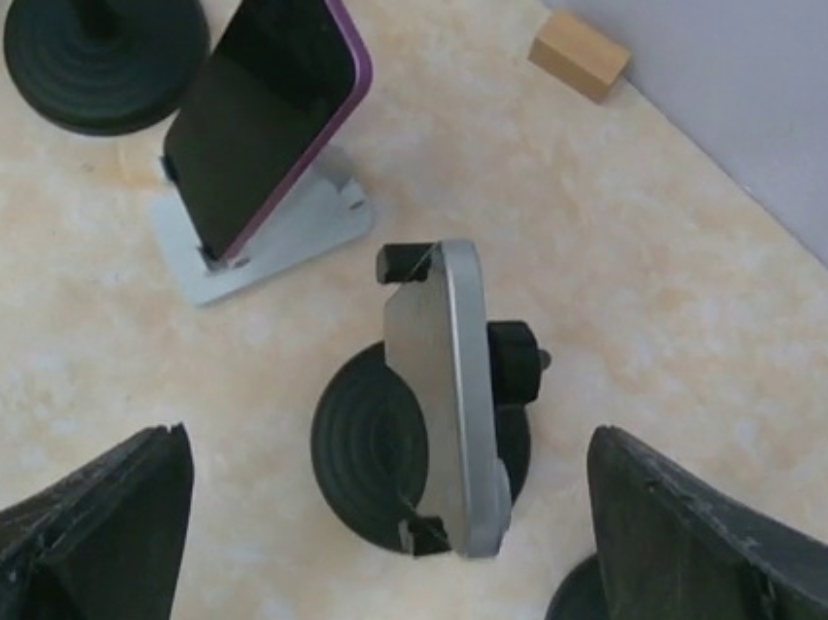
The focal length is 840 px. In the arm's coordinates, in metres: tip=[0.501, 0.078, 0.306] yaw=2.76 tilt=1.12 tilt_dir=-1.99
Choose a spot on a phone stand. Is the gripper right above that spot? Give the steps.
Phone stand: pixel (471, 362)
Where the gripper would land: (350, 511)
Error right in the picture ≈ 0.020 m
Error up in the picture ≈ 0.021 m
Picture right, in the arm's axes = (cos(yaw), sin(yaw)) = (cos(2.76), sin(2.76)) = (-0.928, 0.372)
Picture up, in the arm's axes = (-sin(yaw), cos(yaw)) = (-0.372, -0.928)
Move = error right × picture right + error up × picture up = 0.020 × (-0.928, 0.372) + 0.021 × (-0.372, -0.928) = (-0.026, -0.012) m
Target = tip + move = (0.501, 0.078) + (-0.026, -0.012) = (0.475, 0.066) m
Length of the move = √((-0.026)² + (-0.012)²) = 0.029 m
Lined up (within 0.02 m)? 0.029 ≥ 0.02, so no
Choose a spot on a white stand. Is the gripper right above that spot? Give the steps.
White stand: pixel (323, 216)
Where the gripper would land: (350, 511)
Error right in the picture ≈ -0.018 m
Error up in the picture ≈ 0.155 m
Picture right, in the arm's axes = (cos(yaw), sin(yaw)) = (cos(2.76), sin(2.76)) = (-0.928, 0.372)
Picture up, in the arm's axes = (-sin(yaw), cos(yaw)) = (-0.372, -0.928)
Move = error right × picture right + error up × picture up = -0.018 × (-0.928, 0.372) + 0.155 × (-0.372, -0.928) = (-0.041, -0.151) m
Target = tip + move = (0.501, 0.078) + (-0.041, -0.151) = (0.460, -0.073) m
Length of the move = √((-0.041)² + (-0.151)²) = 0.156 m
Lined up (within 0.02 m)? 0.156 ≥ 0.02, so no
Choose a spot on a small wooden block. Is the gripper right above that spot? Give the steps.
Small wooden block: pixel (574, 53)
Where the gripper would land: (350, 511)
Error right in the picture ≈ 0.119 m
Error up in the picture ≈ 0.250 m
Picture right, in the arm's axes = (cos(yaw), sin(yaw)) = (cos(2.76), sin(2.76)) = (-0.928, 0.372)
Picture up, in the arm's axes = (-sin(yaw), cos(yaw)) = (-0.372, -0.928)
Move = error right × picture right + error up × picture up = 0.119 × (-0.928, 0.372) + 0.250 × (-0.372, -0.928) = (-0.203, -0.188) m
Target = tip + move = (0.501, 0.078) + (-0.203, -0.188) = (0.298, -0.110) m
Length of the move = √((-0.203)² + (-0.188)²) = 0.277 m
Lined up (within 0.02 m)? 0.277 ≥ 0.02, so no
